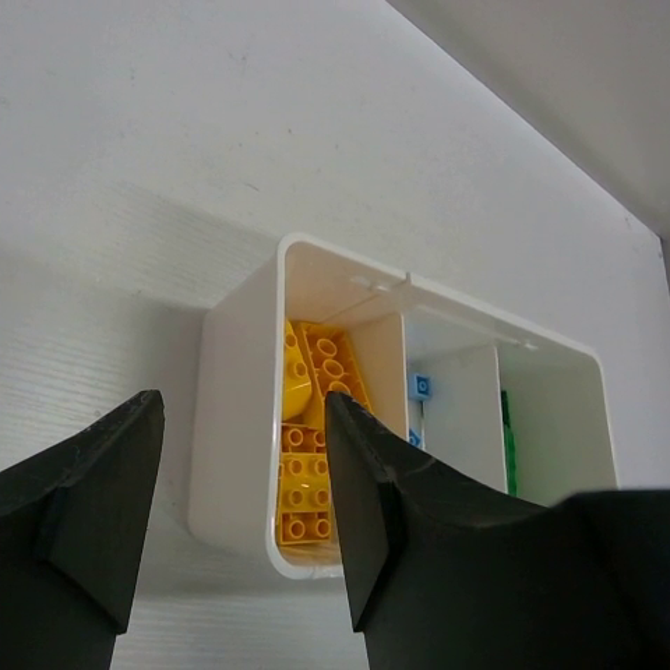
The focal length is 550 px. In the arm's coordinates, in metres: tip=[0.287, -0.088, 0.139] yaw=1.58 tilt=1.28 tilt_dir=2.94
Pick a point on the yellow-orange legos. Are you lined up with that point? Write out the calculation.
Yellow-orange legos: at (311, 447)
Spot straight below the gripper: (95, 456)
Gap right in the picture: about 0.111 m
Gap up in the picture: about 0.009 m
Picture right, in the arm's axes = (cos(yaw), sin(yaw)) = (cos(1.58), sin(1.58)) = (-0.009, 1.000)
Picture up, in the arm's axes = (-sin(yaw), cos(yaw)) = (-1.000, -0.009)
Move = gap right * picture right + gap up * picture up = 0.111 * (-0.009, 1.000) + 0.009 * (-1.000, -0.009) = (-0.010, 0.111) m
Goal = tip + move = (0.287, -0.088) + (-0.010, 0.111) = (0.277, 0.023) m
Distance to move = sqrt((-0.010)^2 + 0.111^2) = 0.111 m
Lined up (within 0.02 m)? 0.111 >= 0.02, so no
